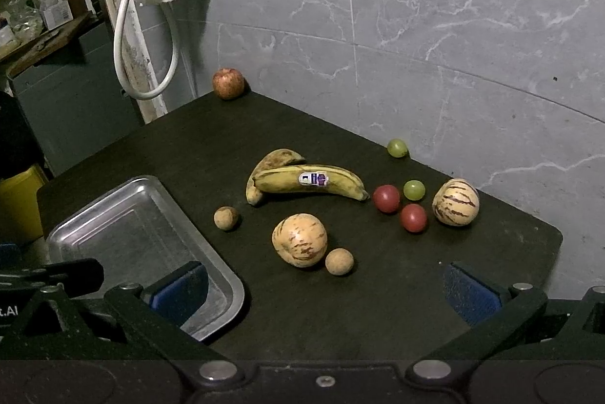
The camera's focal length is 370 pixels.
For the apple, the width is 67 mm.
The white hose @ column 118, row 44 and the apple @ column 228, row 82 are 280 mm apart.
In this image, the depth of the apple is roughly 677 mm.
